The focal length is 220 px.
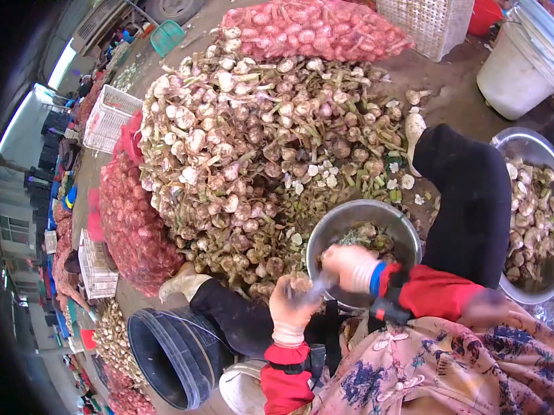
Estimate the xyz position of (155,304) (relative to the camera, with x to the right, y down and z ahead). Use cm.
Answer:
(-80.5, 59.5, 111.3)

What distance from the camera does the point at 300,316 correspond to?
32.5cm

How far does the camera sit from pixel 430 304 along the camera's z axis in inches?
9.13

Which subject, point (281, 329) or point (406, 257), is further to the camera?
point (406, 257)

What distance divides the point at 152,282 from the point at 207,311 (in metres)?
0.354

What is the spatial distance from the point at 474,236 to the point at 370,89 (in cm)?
72.2

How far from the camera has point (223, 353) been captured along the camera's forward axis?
1.913ft

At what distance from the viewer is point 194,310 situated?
65.6 cm

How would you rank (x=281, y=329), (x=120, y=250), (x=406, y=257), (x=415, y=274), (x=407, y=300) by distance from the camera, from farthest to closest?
(x=120, y=250) > (x=406, y=257) > (x=281, y=329) > (x=415, y=274) > (x=407, y=300)

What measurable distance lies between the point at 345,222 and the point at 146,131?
0.734 m

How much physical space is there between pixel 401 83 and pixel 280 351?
3.247ft

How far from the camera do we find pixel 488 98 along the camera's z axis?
0.457 meters

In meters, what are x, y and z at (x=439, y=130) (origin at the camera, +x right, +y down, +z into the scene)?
(0.364, -0.184, 0.365)

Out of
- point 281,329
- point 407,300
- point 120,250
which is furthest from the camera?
point 120,250

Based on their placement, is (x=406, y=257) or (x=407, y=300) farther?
(x=406, y=257)

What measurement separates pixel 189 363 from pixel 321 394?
1.357ft

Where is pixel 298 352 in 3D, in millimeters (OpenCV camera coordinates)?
(26, 251, 309)

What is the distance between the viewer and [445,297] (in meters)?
0.220

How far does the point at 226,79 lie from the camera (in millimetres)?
529

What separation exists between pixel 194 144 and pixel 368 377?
2.021ft

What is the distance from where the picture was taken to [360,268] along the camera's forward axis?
14.27 inches

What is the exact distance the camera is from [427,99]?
2.092 ft
